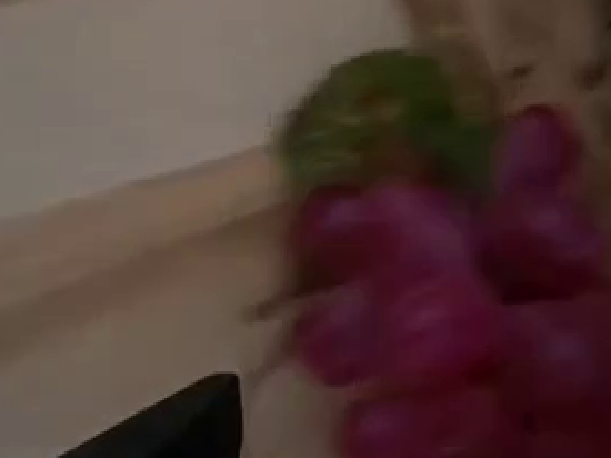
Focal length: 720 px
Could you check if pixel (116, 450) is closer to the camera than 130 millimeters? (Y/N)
Y
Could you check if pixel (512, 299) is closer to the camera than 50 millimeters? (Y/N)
N
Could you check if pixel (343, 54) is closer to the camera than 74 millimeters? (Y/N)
N
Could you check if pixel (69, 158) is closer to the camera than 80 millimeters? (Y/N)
N
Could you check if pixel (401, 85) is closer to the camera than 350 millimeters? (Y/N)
Y
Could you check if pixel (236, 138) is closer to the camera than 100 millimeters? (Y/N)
N
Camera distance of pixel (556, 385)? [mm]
122 millimeters
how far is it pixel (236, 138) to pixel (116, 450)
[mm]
86 millimeters
